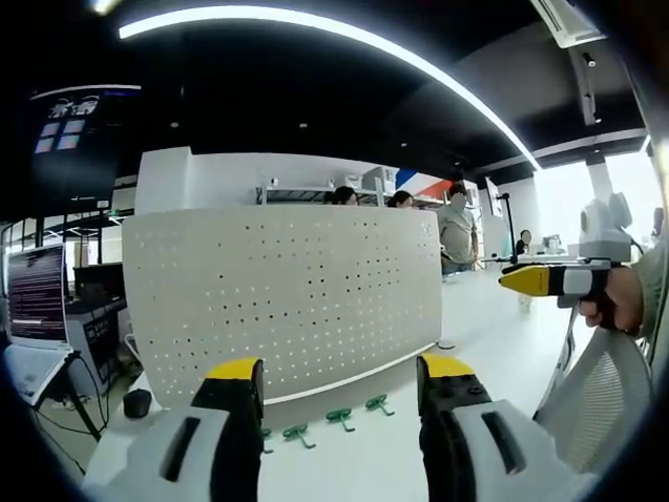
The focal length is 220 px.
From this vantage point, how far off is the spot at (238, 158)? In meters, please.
2.645m from the camera.
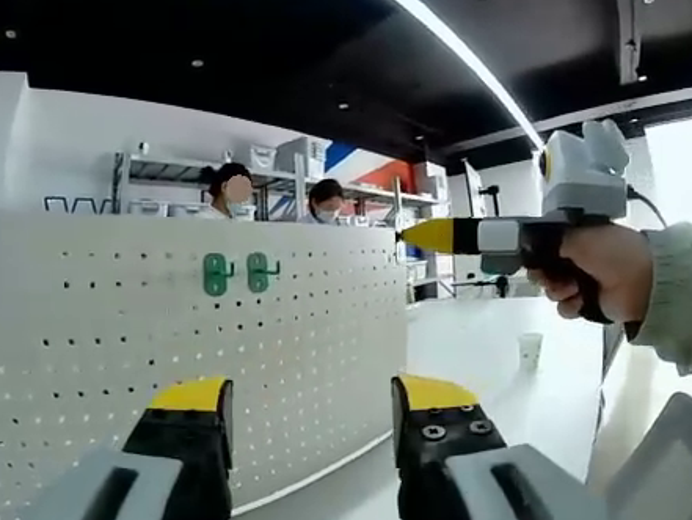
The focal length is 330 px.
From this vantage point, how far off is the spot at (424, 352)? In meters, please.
1.043m from the camera.
